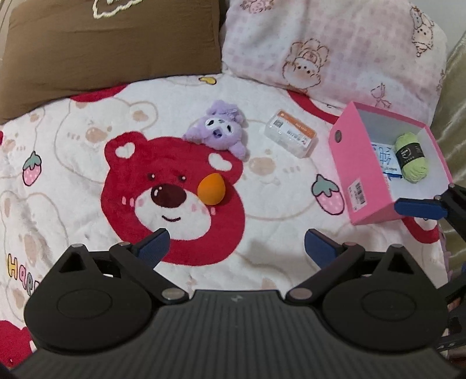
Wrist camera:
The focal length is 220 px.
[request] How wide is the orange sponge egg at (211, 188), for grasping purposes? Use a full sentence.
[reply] A gripper closing on the orange sponge egg at (211, 188) needs an opening of about 4.4 centimetres.
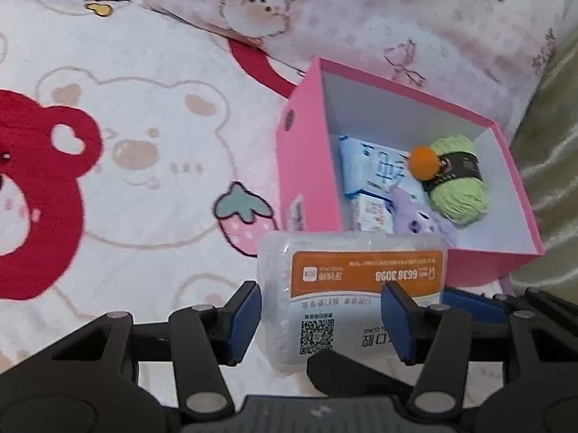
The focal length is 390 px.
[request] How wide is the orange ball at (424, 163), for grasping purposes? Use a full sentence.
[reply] A gripper closing on the orange ball at (424, 163) needs an opening of about 4.1 centimetres.
